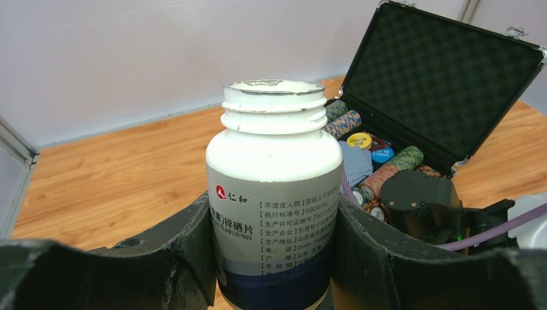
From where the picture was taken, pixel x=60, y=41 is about 529 millimeters away.
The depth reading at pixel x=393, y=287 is 62 millimeters.
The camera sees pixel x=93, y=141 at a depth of 647 millimeters.
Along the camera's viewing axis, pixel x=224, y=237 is 98 millimeters out.
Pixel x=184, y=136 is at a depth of 638 millimeters.
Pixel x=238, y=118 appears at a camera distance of 87 millimeters.
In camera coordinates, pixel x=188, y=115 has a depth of 689 millimeters.
